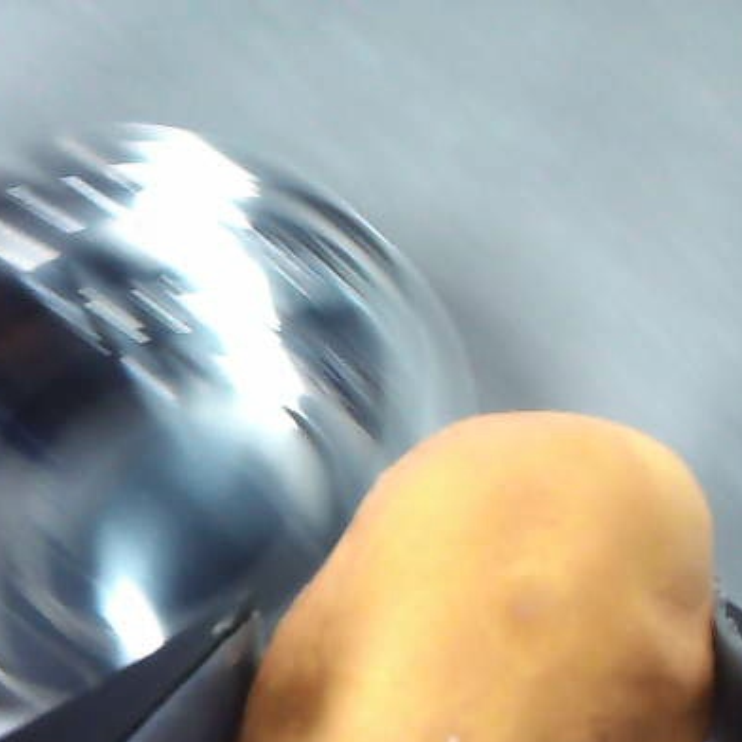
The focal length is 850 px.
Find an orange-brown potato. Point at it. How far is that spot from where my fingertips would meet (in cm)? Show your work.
Where the fingertips would meet: pixel (474, 616), depth ≈ 13.4 cm
Orange-brown potato: pixel (491, 663), depth ≈ 9.0 cm
Forward = object depth - fingertip depth = 9.0 - 13.4 = -4.4 cm
Right of the fingertips ≈ 0.2 cm
Down from the fingertips ≈ -0.3 cm
Straight-line distance = sqrt(forward^2 + right^2 + down^2) = sqrt((-4.4)^2 + 0.2^2 + (-0.3)^2) = 4.4 cm
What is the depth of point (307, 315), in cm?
36.1
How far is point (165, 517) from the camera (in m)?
0.372
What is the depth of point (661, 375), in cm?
45.7
